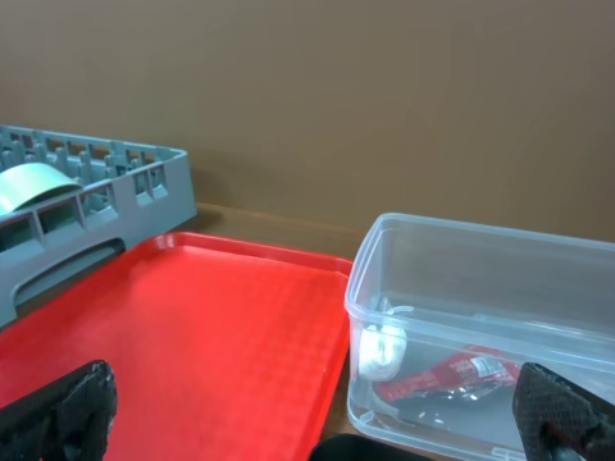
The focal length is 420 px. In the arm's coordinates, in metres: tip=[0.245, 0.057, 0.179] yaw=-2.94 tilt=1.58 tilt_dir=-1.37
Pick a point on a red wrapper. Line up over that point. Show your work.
Red wrapper: at (468, 369)
Where the gripper would land: below the image
Gap right in the image: about 0.113 m
Gap up in the image: about 0.153 m
Image right, in the arm's axes = (cos(yaw), sin(yaw)) = (cos(-2.94), sin(-2.94)) = (-0.980, -0.200)
Image up, in the arm's axes = (-sin(yaw), cos(yaw)) = (0.200, -0.980)
Move = gap right * image right + gap up * image up = 0.113 * (-0.980, -0.200) + 0.153 * (0.200, -0.980) = (-0.080, -0.173) m
Goal = tip + move = (0.245, 0.057) + (-0.080, -0.173) = (0.165, -0.116) m
Length of the move = sqrt((-0.080)^2 + (-0.173)^2) = 0.191 m
Lined up to begin with (within 0.02 m)? 0.191 >= 0.02, so no
